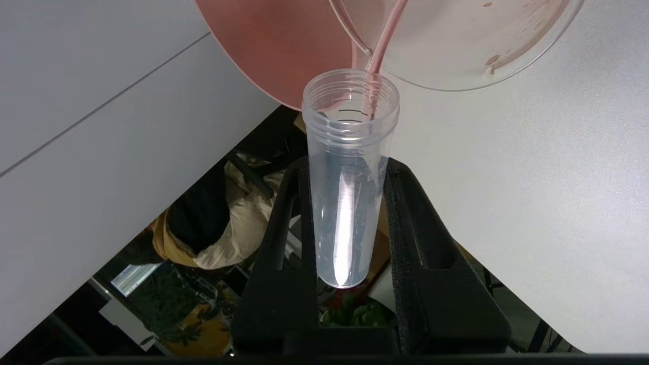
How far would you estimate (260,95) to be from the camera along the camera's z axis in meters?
0.693

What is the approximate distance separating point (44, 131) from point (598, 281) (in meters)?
0.530

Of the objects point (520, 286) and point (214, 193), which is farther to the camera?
point (214, 193)

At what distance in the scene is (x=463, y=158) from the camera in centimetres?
29.1

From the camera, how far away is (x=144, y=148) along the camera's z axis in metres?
0.468

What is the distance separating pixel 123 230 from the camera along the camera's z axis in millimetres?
602

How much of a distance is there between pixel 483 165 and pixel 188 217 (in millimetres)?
880

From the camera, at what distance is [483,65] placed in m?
0.111

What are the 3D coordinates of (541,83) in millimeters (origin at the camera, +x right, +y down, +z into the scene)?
(136, -59, 200)

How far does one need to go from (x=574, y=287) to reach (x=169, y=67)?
49.4cm

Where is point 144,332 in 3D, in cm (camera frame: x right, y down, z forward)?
(-129.7, 111.5, 237.5)

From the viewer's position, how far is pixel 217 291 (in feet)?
7.992

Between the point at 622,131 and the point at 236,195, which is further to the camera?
the point at 236,195

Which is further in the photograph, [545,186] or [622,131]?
[545,186]

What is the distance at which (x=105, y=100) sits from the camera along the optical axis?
1.137 ft

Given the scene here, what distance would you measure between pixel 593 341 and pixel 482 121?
0.966 ft

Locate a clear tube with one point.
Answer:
(350, 172)

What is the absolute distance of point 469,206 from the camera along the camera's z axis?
1.086ft
